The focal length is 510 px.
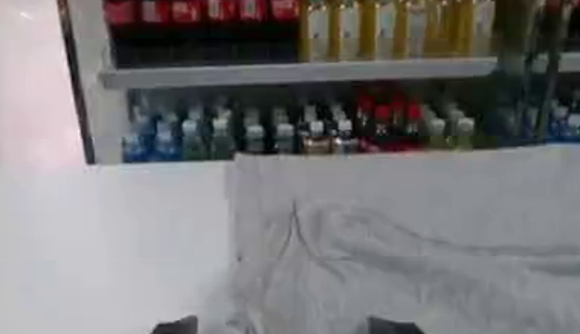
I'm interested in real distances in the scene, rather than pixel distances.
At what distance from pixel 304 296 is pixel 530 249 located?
143 millimetres

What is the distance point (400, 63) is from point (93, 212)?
93.0cm

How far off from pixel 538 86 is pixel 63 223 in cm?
105.7

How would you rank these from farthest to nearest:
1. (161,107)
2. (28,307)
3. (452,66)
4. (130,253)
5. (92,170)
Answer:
(161,107)
(452,66)
(92,170)
(130,253)
(28,307)

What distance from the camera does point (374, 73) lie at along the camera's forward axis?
1.163m

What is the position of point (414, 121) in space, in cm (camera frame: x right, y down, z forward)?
(29.1, -10.6, 122.4)

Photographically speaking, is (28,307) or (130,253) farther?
(130,253)

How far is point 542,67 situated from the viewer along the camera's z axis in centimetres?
109.1

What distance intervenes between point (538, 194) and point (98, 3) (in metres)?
1.019

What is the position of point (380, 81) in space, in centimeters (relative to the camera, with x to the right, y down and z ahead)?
(23.9, -22.5, 138.7)

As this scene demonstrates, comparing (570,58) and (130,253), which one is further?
(570,58)

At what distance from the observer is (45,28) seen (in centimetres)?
167.0

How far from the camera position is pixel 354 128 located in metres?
1.255

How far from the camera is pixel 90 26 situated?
108.0 centimetres

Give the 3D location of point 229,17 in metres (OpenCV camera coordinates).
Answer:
(-0.133, -0.323, 1.115)

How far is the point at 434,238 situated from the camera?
0.314 meters

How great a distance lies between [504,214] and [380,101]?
3.286 feet

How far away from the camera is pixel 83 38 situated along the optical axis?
1047mm

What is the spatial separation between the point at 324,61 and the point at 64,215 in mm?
898

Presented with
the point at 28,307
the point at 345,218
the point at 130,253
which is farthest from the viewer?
the point at 345,218

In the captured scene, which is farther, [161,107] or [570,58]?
[161,107]

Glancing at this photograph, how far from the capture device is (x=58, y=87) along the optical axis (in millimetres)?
1743

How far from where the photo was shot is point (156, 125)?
4.166 feet
